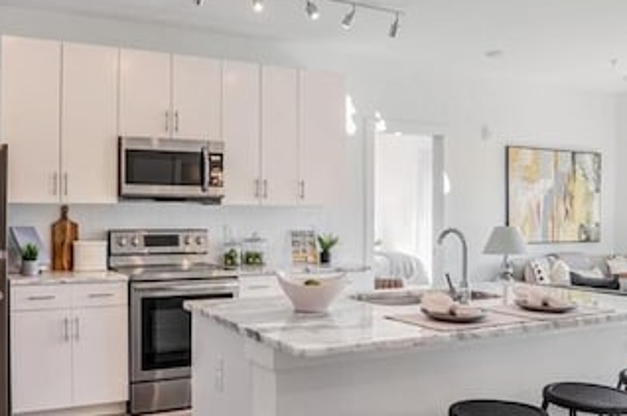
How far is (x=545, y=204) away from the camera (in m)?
7.12

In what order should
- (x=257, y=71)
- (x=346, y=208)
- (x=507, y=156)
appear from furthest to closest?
1. (x=507, y=156)
2. (x=346, y=208)
3. (x=257, y=71)

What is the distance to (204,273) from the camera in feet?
13.9

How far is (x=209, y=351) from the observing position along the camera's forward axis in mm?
2635

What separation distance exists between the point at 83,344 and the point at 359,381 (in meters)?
2.19

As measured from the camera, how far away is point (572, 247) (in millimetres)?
7395

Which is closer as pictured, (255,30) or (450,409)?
(450,409)

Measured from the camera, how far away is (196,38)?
486 centimetres

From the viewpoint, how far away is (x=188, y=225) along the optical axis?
479 centimetres

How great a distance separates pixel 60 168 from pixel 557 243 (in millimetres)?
5356

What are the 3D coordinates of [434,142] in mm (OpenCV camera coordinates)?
(1165, -641, 6443)

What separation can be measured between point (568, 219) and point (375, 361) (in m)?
5.59

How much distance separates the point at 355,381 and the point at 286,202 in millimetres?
2700

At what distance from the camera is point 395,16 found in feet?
15.1

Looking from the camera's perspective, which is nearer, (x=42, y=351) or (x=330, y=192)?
(x=42, y=351)

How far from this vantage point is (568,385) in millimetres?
2694

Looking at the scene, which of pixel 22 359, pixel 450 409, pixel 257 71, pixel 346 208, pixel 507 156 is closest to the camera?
pixel 450 409

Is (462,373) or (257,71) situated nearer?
(462,373)

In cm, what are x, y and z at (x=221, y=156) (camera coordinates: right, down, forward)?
(-67, -37, 457)

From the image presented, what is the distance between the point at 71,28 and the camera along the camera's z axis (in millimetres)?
4369

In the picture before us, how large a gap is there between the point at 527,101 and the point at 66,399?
544 centimetres

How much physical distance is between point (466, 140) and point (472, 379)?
13.7 ft

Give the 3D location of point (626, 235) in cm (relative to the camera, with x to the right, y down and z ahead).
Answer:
(351, 31, 770)
